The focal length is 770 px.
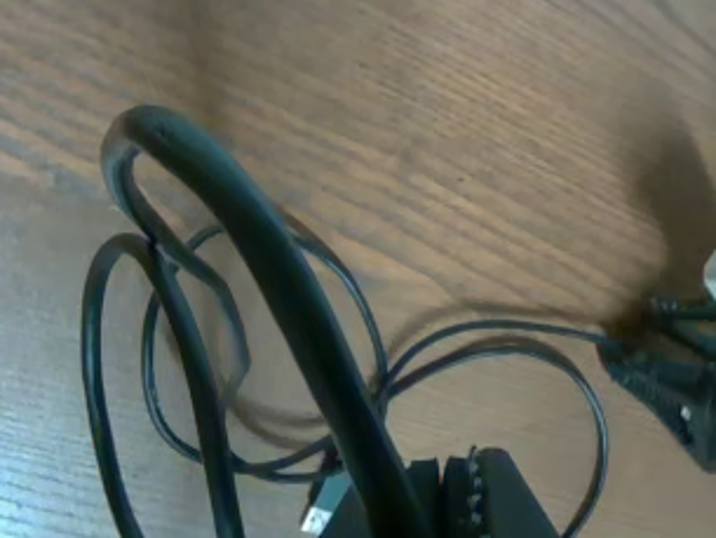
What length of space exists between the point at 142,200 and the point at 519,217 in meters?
0.201

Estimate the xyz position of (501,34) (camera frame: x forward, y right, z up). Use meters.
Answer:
(0.421, 0.082, 0.134)

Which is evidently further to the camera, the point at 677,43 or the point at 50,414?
the point at 677,43

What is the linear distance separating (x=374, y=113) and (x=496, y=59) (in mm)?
82

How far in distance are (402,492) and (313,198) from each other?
313mm

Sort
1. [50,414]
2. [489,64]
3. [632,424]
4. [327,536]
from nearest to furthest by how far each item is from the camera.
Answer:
[327,536], [50,414], [489,64], [632,424]

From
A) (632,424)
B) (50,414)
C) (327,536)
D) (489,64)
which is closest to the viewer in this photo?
(327,536)

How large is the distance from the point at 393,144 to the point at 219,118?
0.089m

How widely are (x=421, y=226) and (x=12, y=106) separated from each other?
199 mm

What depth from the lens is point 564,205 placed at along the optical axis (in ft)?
1.423

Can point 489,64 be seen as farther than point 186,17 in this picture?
Yes

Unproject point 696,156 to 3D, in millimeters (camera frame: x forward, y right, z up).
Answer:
(467, 218, 72)

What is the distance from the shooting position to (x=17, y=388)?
34.3cm

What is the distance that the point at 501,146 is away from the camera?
0.421 m

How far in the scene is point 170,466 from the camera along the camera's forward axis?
0.364 m

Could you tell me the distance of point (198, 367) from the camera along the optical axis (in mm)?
364

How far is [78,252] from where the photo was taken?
1.151 feet

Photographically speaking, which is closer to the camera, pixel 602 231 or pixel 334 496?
pixel 334 496

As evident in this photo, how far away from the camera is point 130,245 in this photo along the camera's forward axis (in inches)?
14.08

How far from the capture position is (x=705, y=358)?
1.393 feet

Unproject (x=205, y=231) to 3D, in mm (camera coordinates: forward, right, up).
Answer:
(369, -70, 18)

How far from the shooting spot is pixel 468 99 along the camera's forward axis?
414mm

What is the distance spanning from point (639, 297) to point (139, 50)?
311mm
